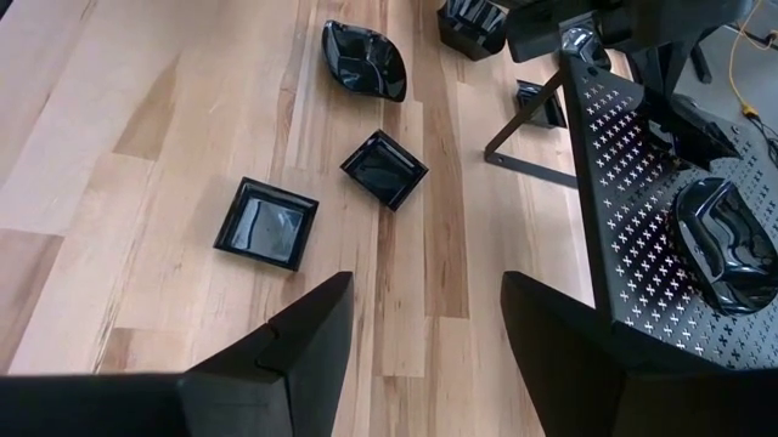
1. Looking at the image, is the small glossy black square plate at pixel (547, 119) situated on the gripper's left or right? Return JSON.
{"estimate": "right"}
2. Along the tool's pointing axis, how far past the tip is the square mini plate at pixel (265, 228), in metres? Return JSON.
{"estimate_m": 0.183}
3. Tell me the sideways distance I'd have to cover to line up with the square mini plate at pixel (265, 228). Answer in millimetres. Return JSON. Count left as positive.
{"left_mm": 111}
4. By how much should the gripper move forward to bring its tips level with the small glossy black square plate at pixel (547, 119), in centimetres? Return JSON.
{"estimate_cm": 39.4}
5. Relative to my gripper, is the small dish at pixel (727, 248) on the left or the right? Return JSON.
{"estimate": "right"}
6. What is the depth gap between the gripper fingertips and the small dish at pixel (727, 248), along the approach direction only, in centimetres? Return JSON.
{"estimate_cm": 12.9}
